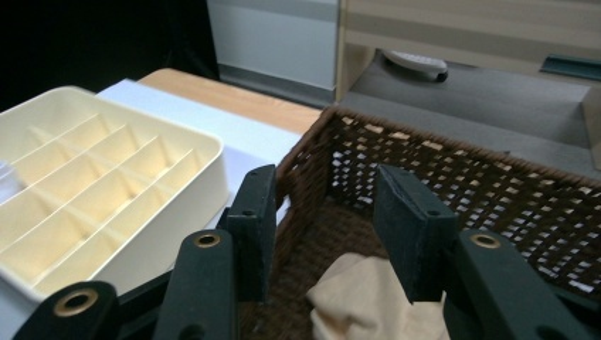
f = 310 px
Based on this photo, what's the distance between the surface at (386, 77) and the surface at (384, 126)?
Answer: Straight line: 1.67 m.
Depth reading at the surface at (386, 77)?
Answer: Approximately 1.80 m.
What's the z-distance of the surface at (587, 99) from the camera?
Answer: 1.51 m from the camera.
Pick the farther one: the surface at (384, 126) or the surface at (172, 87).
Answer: The surface at (172, 87) is farther.
